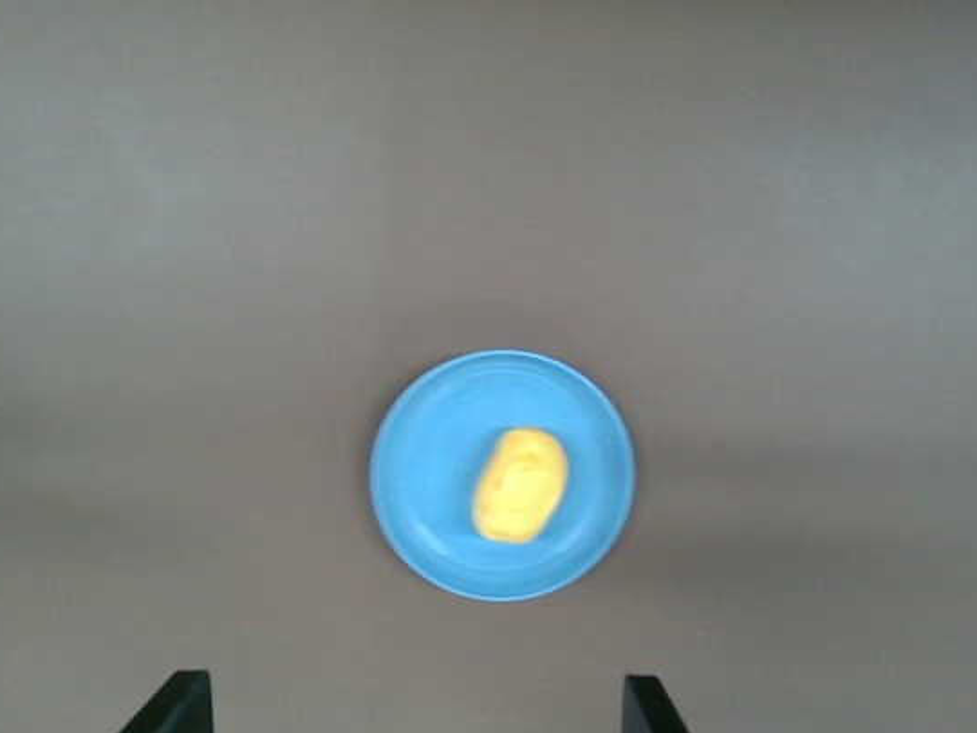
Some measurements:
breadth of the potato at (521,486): 6.0 cm
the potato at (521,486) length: 8.9 cm
